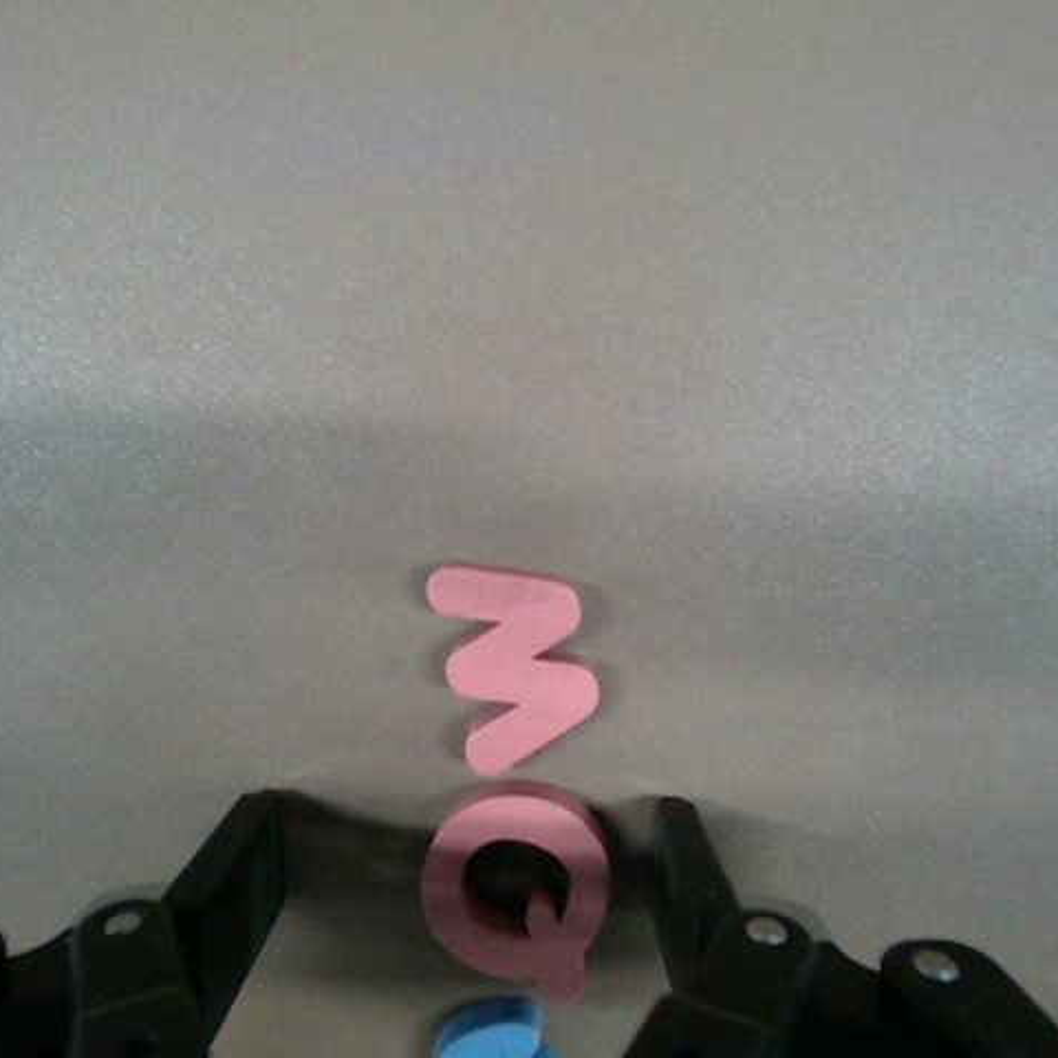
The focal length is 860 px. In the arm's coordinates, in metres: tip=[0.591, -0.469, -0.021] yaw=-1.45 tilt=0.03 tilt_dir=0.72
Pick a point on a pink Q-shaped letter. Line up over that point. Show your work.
Pink Q-shaped letter: at (530, 814)
Spot straight below the gripper: (466, 861)
Offset right in the picture ≈ 0.012 m
Offset up in the picture ≈ 0.018 m
Picture right, in the arm's axes = (cos(yaw), sin(yaw)) = (cos(-1.45), sin(-1.45)) = (0.121, -0.993)
Picture up, in the arm's axes = (-sin(yaw), cos(yaw)) = (0.993, 0.121)
Move = offset right · picture right + offset up · picture up = 0.012 · (0.121, -0.993) + 0.018 · (0.993, 0.121) = (0.019, -0.010) m
New position = tip + move = (0.591, -0.469) + (0.019, -0.010) = (0.610, -0.479) m
Length of the move = √(0.019² + (-0.010)²) = 0.021 m
Lined up to begin with (within 0.02 m)? 0.021 ≥ 0.02, so no
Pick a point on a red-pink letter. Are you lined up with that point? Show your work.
Red-pink letter: at (549, 695)
Spot straight below the gripper: (466, 861)
Offset right in the picture ≈ 0.016 m
Offset up in the picture ≈ 0.037 m
Picture right, in the arm's axes = (cos(yaw), sin(yaw)) = (cos(-1.45), sin(-1.45)) = (0.121, -0.993)
Picture up, in the arm's axes = (-sin(yaw), cos(yaw)) = (0.993, 0.121)
Move = offset right · picture right + offset up · picture up = 0.016 · (0.121, -0.993) + 0.037 · (0.993, 0.121) = (0.039, -0.011) m
New position = tip + move = (0.591, -0.469) + (0.039, -0.011) = (0.630, -0.480) m
Length of the move = √(0.039² + (-0.011)²) = 0.041 m
Lined up (within 0.02 m)? 0.041 ≥ 0.02, so no
